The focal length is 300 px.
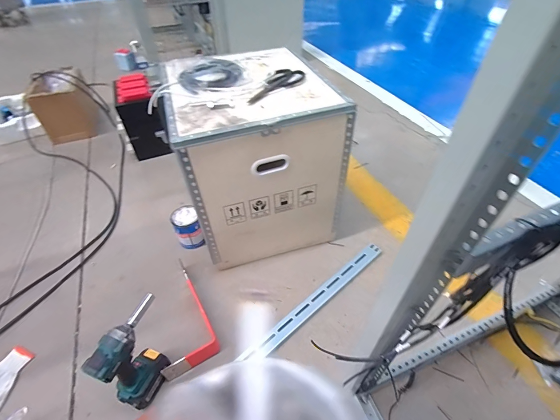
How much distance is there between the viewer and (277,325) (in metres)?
0.880

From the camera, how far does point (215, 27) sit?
219.5cm

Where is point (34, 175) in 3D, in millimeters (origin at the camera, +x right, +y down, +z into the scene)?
(-1104, -155, 1336)

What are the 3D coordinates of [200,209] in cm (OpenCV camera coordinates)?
(-21.6, -0.1, 80.6)

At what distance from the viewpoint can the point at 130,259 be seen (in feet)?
3.529

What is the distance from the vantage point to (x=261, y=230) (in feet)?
3.101

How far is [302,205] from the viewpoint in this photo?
0.916 m

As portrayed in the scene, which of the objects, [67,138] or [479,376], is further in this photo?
[67,138]

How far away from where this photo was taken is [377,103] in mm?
2033

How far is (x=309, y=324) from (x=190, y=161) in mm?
585

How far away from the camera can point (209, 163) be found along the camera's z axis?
0.716 meters

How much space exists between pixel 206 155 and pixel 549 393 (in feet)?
3.534

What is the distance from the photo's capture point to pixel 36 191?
125.6cm

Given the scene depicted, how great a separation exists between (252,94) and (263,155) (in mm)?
182

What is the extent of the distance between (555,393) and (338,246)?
69.5 cm

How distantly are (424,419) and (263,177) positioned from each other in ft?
2.355

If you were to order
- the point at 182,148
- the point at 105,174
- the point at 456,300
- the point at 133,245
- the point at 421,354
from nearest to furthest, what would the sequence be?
the point at 456,300 → the point at 182,148 → the point at 421,354 → the point at 133,245 → the point at 105,174

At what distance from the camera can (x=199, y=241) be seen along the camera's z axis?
42.95 inches

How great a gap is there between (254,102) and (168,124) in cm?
21.9

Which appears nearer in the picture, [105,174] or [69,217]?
[69,217]

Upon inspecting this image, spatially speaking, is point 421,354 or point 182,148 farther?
point 421,354

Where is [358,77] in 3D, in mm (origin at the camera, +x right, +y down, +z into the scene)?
(584, -984, 2215)

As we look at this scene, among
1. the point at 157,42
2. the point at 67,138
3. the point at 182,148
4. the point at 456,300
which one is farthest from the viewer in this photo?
the point at 157,42
